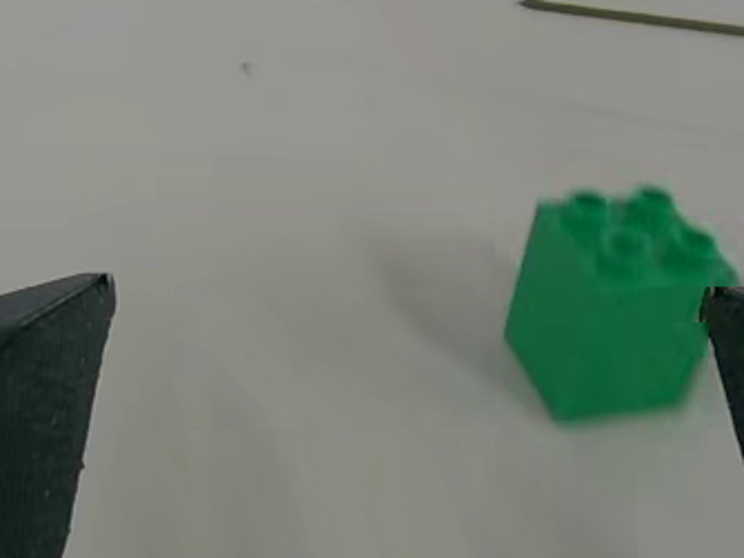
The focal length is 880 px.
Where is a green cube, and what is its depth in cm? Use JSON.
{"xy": [614, 303], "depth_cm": 16.6}
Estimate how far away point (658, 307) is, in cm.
16.9
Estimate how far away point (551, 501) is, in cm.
16.4
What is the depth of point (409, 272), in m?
0.220
